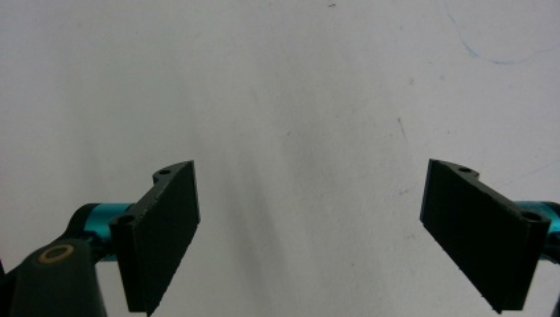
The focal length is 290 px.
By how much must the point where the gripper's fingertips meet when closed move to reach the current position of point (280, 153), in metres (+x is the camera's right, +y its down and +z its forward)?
(-0.008, -0.011, 0.061)

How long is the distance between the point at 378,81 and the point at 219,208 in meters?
0.127

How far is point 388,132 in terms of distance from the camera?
0.597ft

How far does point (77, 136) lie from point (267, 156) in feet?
0.357

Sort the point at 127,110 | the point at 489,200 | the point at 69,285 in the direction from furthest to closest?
the point at 127,110 → the point at 489,200 → the point at 69,285

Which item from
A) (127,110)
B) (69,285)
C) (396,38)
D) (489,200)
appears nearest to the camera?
(69,285)

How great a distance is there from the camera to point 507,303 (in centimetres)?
6.8

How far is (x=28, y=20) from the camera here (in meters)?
0.164

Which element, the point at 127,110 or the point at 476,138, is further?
the point at 476,138

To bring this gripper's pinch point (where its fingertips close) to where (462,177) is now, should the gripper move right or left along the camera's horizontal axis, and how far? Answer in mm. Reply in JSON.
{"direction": "right", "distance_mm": 46}

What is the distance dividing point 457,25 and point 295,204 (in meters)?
0.164

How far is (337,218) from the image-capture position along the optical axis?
174 mm

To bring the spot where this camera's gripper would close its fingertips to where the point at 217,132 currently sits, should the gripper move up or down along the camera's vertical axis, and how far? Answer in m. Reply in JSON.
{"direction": "up", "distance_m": 0.024}

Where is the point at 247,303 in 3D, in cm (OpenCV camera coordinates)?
(-1.8, 8.3, 16.5)

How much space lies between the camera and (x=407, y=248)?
0.177m

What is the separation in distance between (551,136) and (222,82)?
0.223 metres

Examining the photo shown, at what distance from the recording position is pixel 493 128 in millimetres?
190

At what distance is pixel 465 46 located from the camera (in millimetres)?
193

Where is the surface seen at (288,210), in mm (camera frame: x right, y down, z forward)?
(6, 31, 171)

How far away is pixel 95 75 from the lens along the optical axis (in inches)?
6.51

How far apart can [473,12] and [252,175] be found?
187mm

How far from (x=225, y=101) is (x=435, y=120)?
0.135 metres

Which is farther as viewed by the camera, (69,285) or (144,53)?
(144,53)

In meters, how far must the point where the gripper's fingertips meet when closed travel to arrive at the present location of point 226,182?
0.069

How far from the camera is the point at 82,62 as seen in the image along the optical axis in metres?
0.165

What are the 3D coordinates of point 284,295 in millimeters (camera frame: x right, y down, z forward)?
(3, 80, 167)
